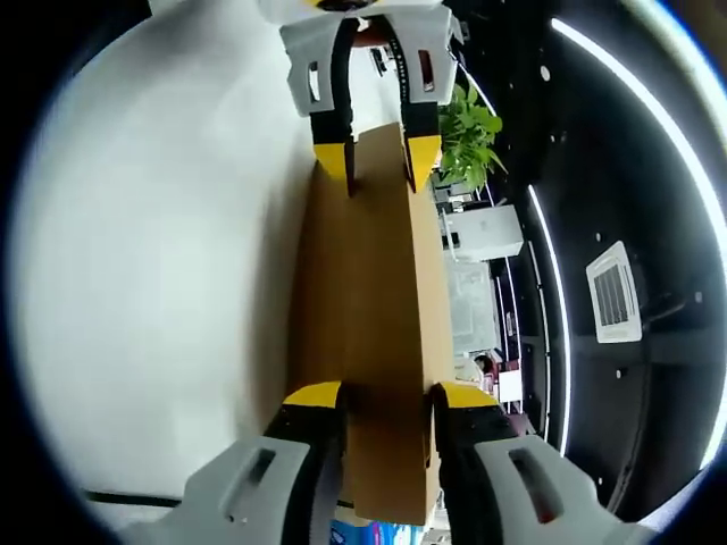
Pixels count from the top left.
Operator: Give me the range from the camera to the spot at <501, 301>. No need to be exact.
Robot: 5.0 m.
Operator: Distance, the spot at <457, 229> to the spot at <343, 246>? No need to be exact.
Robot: 5.6 m.
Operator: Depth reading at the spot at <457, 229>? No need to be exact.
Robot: 5.3 m.
